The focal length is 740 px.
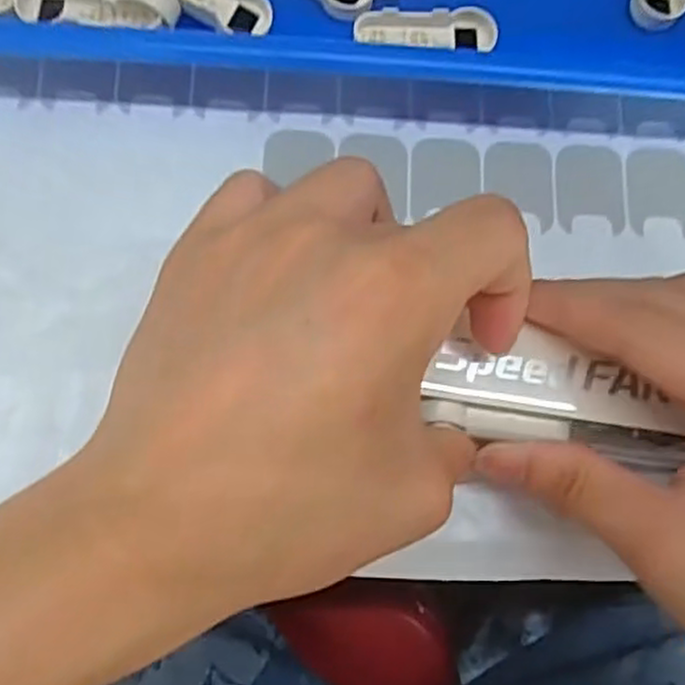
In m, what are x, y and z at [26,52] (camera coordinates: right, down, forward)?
(-0.111, -0.102, 0.260)

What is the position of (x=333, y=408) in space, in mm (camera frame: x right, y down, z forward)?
(-2, 14, 152)

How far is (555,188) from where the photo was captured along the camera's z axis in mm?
266

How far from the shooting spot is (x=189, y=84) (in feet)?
0.866

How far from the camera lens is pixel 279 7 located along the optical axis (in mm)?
266

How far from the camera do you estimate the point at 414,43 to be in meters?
0.268

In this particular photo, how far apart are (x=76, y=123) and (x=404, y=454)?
6.79 inches

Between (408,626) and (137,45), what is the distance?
0.400 m

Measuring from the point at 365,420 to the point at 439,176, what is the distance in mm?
136

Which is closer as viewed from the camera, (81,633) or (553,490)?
(81,633)

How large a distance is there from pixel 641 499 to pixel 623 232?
0.108 metres

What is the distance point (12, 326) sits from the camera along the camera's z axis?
0.797ft

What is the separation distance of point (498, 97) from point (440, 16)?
3.6 centimetres

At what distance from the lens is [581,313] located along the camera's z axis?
0.666 feet

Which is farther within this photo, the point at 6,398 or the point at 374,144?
the point at 374,144

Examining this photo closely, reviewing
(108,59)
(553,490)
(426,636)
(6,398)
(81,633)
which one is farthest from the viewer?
(426,636)

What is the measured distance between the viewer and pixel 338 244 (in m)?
0.157

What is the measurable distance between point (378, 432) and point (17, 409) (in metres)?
0.138

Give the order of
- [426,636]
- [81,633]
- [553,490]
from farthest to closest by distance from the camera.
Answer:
[426,636] > [553,490] > [81,633]

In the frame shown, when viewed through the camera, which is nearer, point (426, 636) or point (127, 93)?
point (127, 93)

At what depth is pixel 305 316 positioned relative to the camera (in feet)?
0.502

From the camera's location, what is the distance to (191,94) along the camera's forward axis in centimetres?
26.4

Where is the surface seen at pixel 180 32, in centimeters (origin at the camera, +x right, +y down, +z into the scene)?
(-5.8, -11.0, 26.2)
